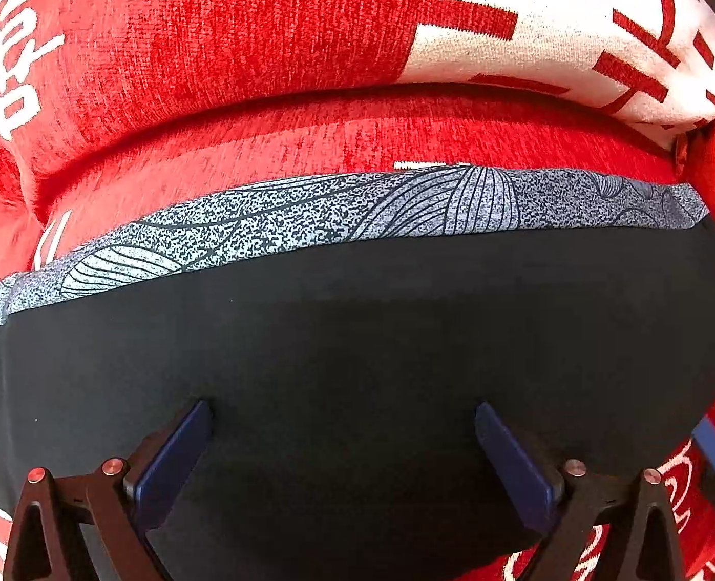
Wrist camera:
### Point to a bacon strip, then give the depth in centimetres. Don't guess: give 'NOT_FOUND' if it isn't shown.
NOT_FOUND

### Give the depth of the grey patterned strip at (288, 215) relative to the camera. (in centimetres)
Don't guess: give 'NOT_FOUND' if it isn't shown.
Roughly 13.4 cm

